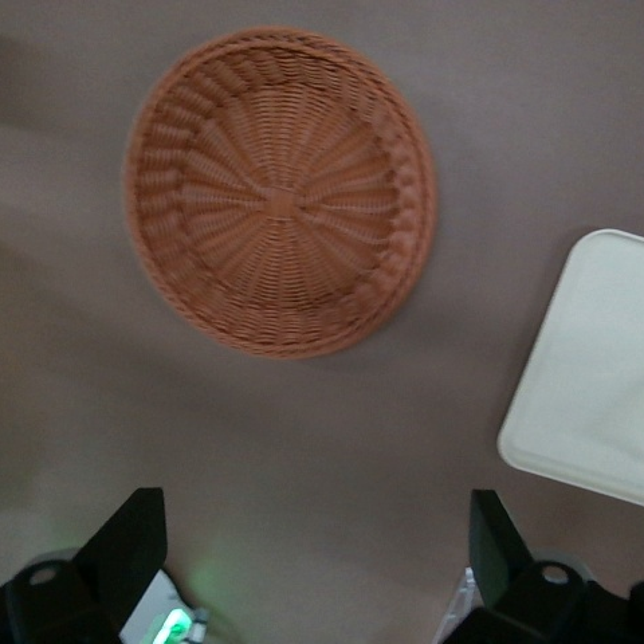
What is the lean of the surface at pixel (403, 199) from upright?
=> 38°.
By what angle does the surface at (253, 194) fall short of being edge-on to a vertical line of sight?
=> 83°.
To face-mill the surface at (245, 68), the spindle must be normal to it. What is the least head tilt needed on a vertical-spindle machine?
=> 61°.
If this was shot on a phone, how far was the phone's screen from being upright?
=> 71°.
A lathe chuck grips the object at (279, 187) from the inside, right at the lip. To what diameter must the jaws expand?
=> 273mm.
